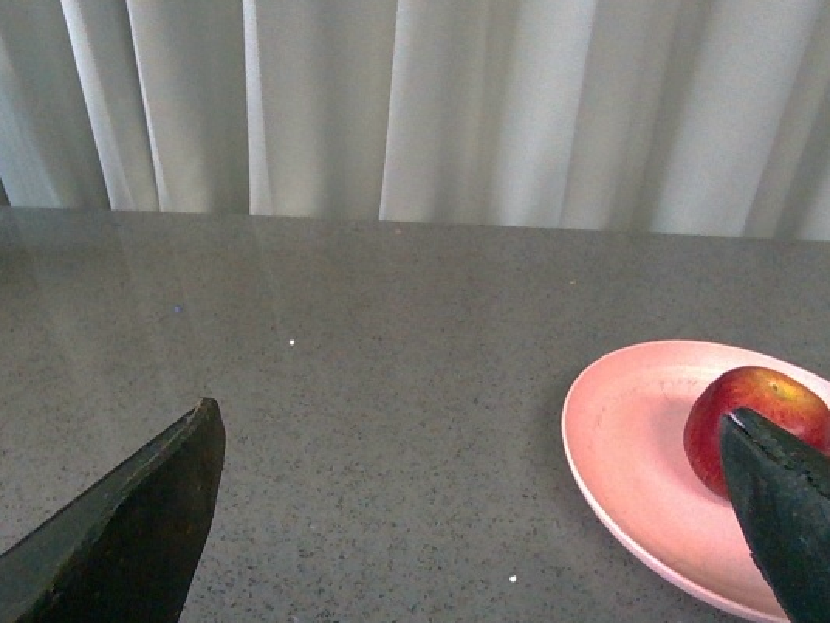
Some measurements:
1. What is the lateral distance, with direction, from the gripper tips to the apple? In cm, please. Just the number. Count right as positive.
20.2
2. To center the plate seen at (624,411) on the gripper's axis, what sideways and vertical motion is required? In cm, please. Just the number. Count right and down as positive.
(14.9, 22.9)
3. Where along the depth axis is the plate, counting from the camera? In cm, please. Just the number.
45.0
